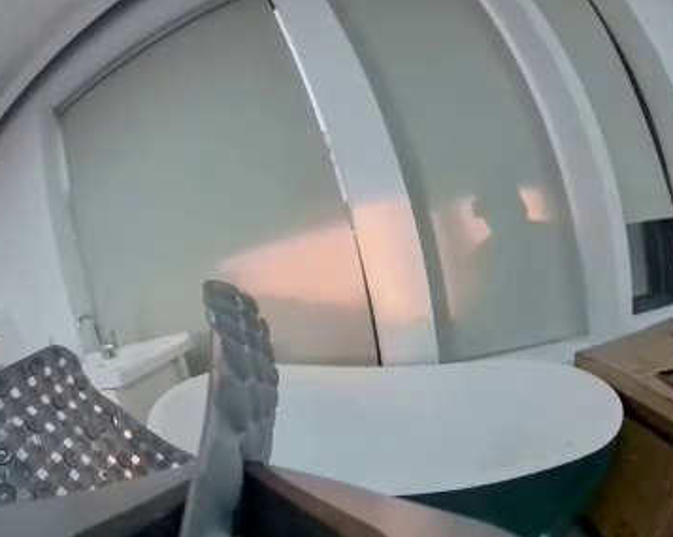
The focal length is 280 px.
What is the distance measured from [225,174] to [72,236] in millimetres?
1084

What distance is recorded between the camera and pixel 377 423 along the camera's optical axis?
0.70m

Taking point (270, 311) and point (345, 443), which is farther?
point (270, 311)

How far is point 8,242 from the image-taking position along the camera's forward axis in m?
1.16

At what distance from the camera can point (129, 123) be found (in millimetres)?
1295

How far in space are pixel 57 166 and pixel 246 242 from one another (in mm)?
1443

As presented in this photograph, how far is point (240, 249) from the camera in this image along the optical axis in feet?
4.21

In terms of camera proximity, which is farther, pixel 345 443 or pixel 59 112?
pixel 59 112

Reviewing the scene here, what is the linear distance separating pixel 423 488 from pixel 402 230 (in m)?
0.86

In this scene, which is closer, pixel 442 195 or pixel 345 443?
pixel 345 443

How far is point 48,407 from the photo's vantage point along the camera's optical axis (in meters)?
0.17

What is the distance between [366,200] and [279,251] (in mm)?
435

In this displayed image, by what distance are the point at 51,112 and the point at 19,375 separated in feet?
7.47

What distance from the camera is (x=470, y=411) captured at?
704mm

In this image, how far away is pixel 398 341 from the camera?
43.89 inches

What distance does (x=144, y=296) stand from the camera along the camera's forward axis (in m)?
1.29

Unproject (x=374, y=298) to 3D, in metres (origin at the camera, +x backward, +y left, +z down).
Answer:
(-1.196, -0.155, 0.121)

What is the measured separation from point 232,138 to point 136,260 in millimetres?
822

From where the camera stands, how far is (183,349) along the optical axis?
1.08 m

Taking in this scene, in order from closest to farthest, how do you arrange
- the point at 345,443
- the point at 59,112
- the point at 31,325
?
the point at 345,443 < the point at 31,325 < the point at 59,112

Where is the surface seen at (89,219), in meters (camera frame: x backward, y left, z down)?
(-1.303, 1.434, -0.369)

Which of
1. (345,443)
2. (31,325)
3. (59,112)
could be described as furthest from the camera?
(59,112)

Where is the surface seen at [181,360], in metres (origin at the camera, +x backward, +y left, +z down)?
(-1.081, 0.673, 0.403)
